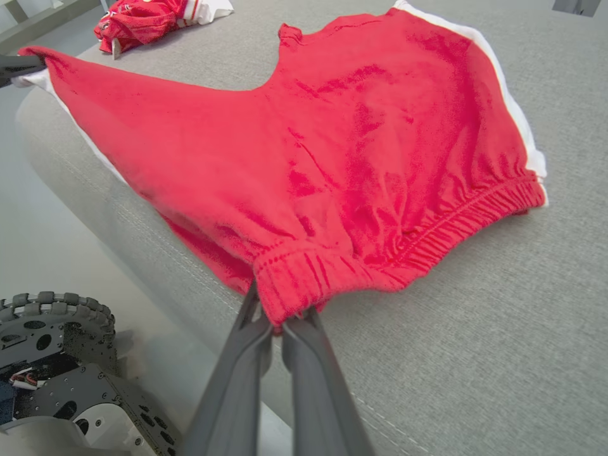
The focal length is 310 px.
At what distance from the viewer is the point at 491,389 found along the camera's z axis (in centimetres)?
14.5

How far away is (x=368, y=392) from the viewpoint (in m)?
0.151

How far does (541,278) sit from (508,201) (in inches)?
1.70

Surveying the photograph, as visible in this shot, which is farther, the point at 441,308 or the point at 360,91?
the point at 360,91

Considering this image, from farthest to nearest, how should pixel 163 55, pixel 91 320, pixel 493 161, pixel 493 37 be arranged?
pixel 91 320, pixel 163 55, pixel 493 37, pixel 493 161

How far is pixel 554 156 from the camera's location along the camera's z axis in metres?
0.207

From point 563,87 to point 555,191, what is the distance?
4.28 inches

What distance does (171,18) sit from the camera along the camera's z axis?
384 mm

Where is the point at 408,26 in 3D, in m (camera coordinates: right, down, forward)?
(0.088, -0.171, 0.268)

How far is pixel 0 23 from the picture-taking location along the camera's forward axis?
129.3 centimetres

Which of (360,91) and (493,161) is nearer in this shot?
(493,161)

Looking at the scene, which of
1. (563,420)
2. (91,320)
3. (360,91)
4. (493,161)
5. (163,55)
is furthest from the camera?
(91,320)

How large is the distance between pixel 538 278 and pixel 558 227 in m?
0.035

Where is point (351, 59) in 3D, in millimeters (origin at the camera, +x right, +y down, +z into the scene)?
(40, -141, 264)

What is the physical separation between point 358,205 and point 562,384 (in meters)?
0.122

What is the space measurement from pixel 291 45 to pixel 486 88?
177 mm

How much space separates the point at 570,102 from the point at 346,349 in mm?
238

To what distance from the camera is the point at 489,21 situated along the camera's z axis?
1.025 ft

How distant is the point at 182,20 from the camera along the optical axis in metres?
0.402

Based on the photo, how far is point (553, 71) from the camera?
0.255m

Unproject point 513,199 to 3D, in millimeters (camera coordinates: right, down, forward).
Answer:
(114, -16, 181)

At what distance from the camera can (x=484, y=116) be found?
0.201 m
